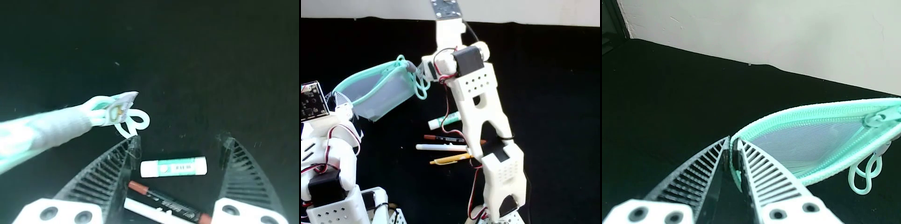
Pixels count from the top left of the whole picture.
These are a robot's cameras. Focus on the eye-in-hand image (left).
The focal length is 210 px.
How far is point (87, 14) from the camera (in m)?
0.30
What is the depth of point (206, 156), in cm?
27.6
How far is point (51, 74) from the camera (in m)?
0.30
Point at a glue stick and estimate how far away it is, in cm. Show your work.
Pixel: (172, 167)
Endpoints: (140, 168), (206, 165)
Span in pixels = √((206 - 140)² + (168 - 165)²) = 66 px
Real span ≈ 8.6 cm
Distance from the camera = focal length · real span / span in pixels = 210 · 8.6 / 66 = 27.4 cm
